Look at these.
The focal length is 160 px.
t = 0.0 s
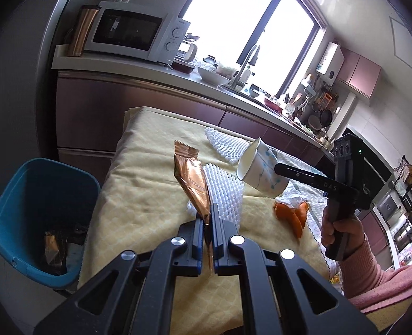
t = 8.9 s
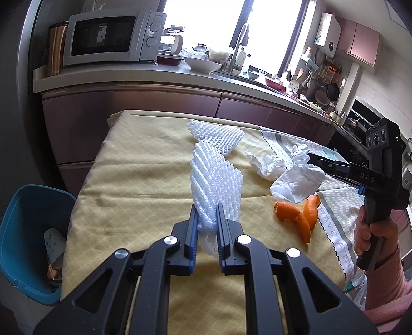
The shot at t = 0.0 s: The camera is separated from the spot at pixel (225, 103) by 68.2 cm.
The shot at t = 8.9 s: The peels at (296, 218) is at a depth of 21.0 cm.
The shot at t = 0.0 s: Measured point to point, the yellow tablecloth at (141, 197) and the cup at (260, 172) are 16.3 cm apart.
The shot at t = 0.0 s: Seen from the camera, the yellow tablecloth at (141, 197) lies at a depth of 18.1 cm.
